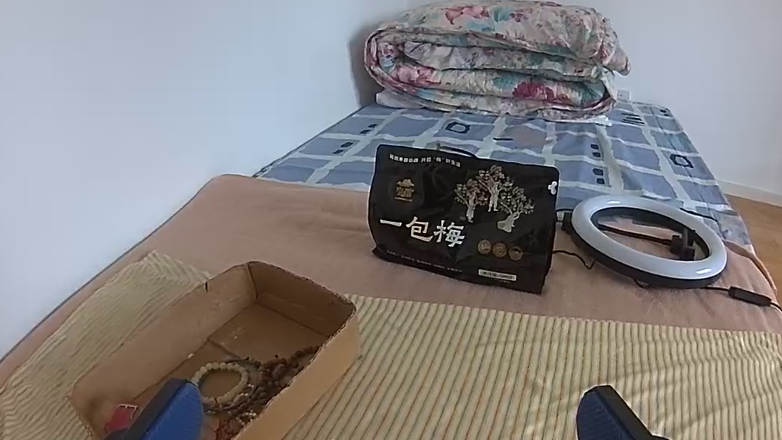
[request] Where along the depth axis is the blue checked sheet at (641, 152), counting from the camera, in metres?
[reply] 0.983 m or so.
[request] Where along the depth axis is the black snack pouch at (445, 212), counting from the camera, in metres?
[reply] 0.551 m or so.
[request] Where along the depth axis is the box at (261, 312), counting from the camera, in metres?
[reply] 0.509 m or so.
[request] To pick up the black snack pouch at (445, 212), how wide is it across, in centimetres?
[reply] Looks like 14.9 cm.
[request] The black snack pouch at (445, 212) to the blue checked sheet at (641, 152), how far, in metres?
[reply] About 0.738 m, straight-line.
